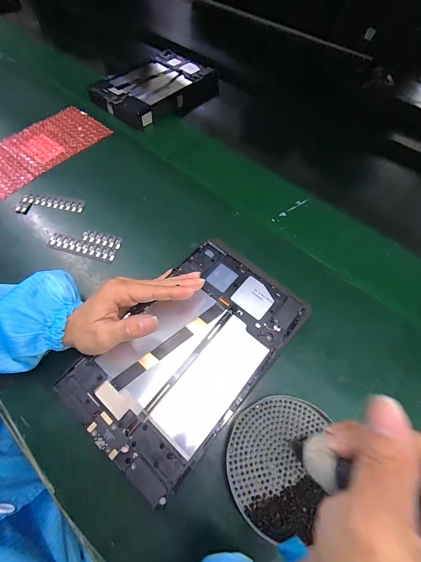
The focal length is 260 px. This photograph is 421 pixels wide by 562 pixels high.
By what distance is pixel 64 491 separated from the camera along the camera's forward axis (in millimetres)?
240

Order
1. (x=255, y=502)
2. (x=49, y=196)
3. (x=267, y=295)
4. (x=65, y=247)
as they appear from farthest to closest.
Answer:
(x=49, y=196) → (x=65, y=247) → (x=267, y=295) → (x=255, y=502)

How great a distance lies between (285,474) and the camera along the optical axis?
251mm

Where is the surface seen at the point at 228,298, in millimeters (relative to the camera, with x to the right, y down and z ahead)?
(20, 21, 309)

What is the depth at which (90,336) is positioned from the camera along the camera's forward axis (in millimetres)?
235

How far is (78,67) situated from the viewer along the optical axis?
0.649 metres

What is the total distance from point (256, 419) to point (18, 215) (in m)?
0.424

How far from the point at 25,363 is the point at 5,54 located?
78.9 centimetres

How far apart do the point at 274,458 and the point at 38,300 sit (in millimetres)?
281

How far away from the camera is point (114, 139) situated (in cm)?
46.9

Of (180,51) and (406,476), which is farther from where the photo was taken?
(180,51)

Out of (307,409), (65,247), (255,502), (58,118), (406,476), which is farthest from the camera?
(58,118)

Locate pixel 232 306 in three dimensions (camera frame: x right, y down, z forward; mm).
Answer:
(24, 29, 303)

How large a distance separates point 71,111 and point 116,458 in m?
0.576

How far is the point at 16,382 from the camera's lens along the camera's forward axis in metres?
0.276

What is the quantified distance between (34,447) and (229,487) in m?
0.197

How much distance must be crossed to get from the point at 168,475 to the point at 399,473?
18.1 centimetres

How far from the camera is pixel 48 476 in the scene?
246 mm

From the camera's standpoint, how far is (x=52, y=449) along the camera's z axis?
25.6 centimetres

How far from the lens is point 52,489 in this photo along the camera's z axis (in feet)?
0.788

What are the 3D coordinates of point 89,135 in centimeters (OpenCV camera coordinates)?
(-22.2, -26.5, 46.3)

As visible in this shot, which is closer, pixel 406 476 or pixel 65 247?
pixel 406 476

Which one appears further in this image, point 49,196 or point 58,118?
point 58,118
